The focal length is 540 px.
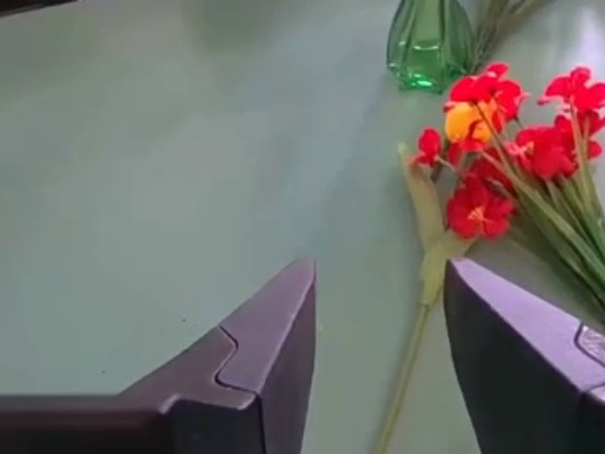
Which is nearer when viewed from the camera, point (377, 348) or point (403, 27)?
point (377, 348)

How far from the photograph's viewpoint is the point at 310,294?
3.56 inches

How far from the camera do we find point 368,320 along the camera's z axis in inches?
12.31

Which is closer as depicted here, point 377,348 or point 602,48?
point 377,348

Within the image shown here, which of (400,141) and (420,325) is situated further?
(400,141)

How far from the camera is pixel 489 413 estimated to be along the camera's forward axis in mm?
85

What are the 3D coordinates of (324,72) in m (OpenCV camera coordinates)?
(0.018, -0.129, 0.440)

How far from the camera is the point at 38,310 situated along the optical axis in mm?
355

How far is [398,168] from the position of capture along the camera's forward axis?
1.217 feet

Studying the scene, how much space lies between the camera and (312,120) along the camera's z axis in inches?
16.16

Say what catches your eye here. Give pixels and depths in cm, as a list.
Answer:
- green vase [431, 22]: 37.3 cm

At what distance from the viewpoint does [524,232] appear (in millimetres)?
313

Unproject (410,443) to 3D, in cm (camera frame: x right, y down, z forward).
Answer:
(5.5, 10.9, 27.3)

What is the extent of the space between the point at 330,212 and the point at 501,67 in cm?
14.4

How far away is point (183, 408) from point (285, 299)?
4.9 cm

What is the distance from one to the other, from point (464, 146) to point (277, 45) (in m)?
0.23

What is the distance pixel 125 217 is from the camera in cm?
38.6

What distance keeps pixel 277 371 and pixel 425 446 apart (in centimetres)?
23.5
